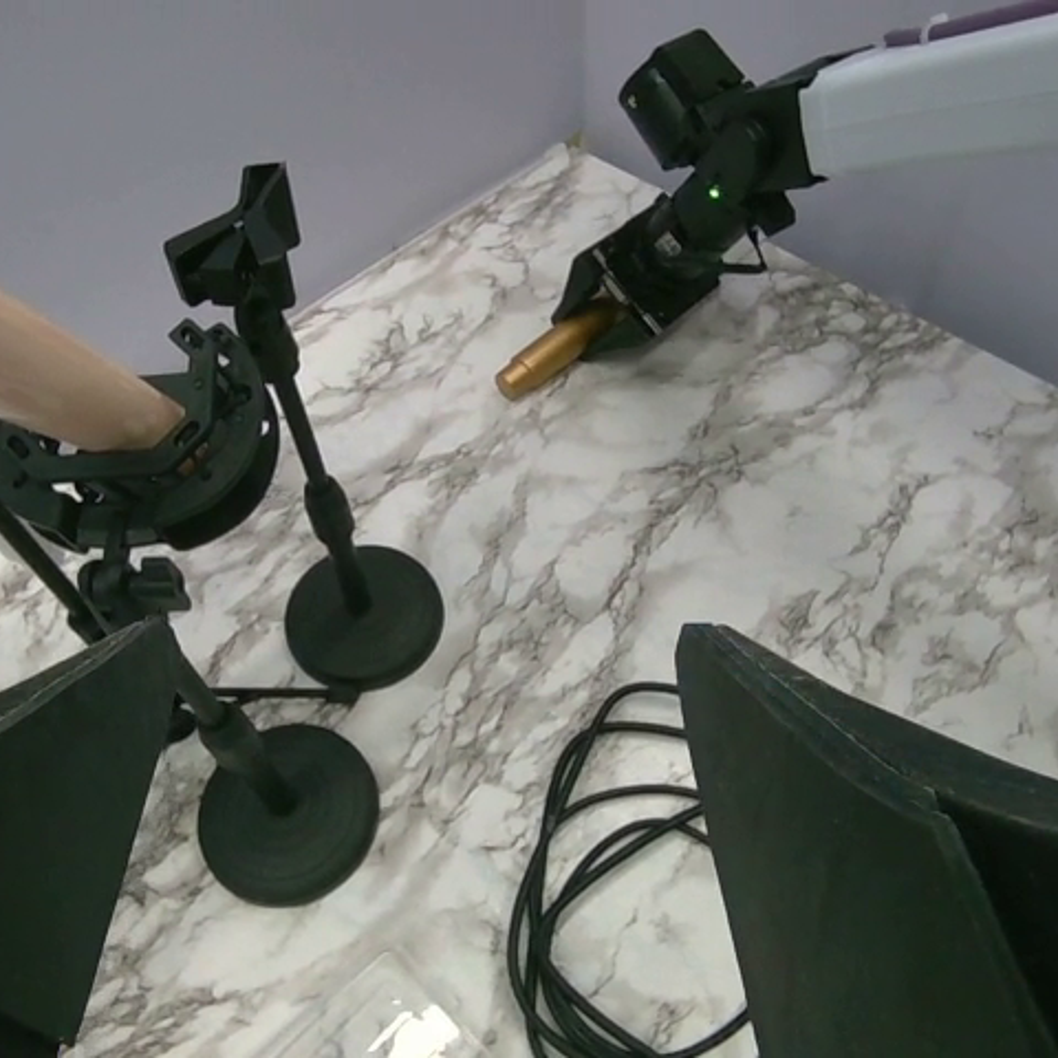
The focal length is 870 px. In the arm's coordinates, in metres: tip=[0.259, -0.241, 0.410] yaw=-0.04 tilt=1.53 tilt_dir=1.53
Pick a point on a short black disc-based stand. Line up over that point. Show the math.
Short black disc-based stand: at (364, 633)
Going straight down, the gripper lands at: (497, 1016)
Gap right in the picture ≈ -0.083 m
Gap up in the picture ≈ 0.227 m
Picture right, in the arm's axes = (cos(yaw), sin(yaw)) = (cos(-0.04), sin(-0.04)) = (0.999, -0.040)
Picture up, in the arm's axes = (-sin(yaw), cos(yaw)) = (0.040, 0.999)
Move = gap right * picture right + gap up * picture up = -0.083 * (0.999, -0.040) + 0.227 * (0.040, 0.999) = (-0.074, 0.230) m
Goal = tip + move = (0.259, -0.241) + (-0.074, 0.230) = (0.185, -0.011) m
Distance to move = sqrt((-0.074)^2 + 0.230^2) = 0.242 m
Lined up to begin with (within 0.02 m)? 0.242 >= 0.02, so no
